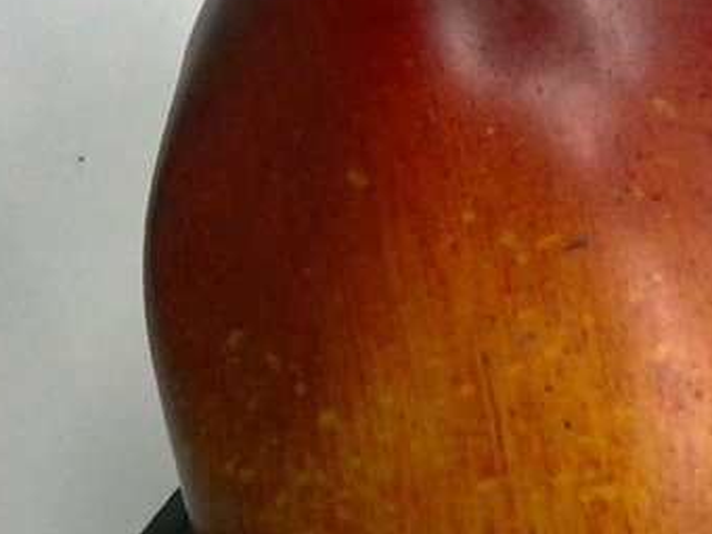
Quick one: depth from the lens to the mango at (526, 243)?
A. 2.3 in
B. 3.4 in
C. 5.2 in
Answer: A
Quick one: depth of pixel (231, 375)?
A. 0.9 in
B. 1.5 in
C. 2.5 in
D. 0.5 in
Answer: C
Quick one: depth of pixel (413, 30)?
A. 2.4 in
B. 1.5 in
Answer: A
